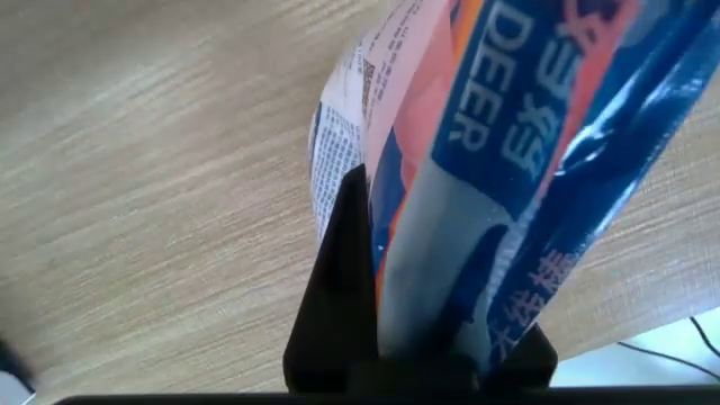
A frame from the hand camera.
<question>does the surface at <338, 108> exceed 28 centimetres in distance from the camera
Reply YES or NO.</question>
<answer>NO.</answer>
